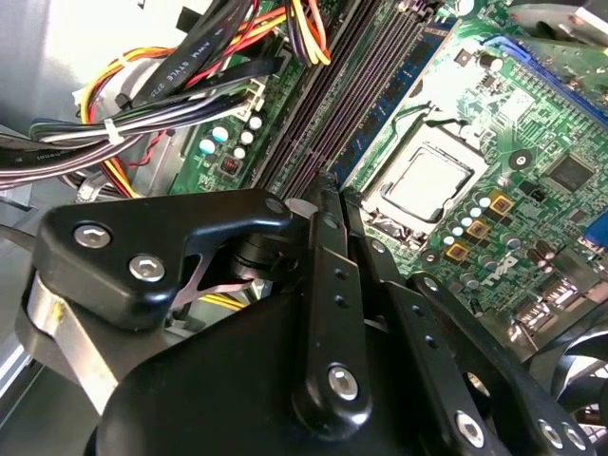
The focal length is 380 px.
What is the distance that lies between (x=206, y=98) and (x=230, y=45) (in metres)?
0.02

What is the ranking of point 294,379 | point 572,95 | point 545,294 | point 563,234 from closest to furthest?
point 294,379, point 572,95, point 563,234, point 545,294

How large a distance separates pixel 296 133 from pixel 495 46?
9.5 centimetres

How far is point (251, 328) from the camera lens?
0.243 feet

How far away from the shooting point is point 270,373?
0.07 meters

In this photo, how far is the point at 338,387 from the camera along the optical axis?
0.203 ft

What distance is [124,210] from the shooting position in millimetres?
81

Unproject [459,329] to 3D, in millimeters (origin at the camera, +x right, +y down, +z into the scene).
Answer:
(43, 28, 103)

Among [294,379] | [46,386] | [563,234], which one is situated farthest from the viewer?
[563,234]

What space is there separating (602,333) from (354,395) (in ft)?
0.62

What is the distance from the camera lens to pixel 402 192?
20.4cm

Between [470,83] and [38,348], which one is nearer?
[38,348]

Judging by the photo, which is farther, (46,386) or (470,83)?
(46,386)

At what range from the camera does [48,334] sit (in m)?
0.08

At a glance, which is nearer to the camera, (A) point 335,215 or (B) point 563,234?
(A) point 335,215

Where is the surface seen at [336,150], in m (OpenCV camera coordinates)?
(0.018, -0.039, 0.193)

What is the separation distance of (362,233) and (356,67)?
85 millimetres

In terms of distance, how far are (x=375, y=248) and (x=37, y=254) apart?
0.09 metres

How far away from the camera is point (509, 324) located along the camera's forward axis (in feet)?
0.85

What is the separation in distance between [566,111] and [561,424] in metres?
0.16

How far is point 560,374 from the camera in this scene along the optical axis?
0.630 feet

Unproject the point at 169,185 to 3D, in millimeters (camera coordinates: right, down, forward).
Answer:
(-75, -23, 213)

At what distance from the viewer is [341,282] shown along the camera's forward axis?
0.09 meters
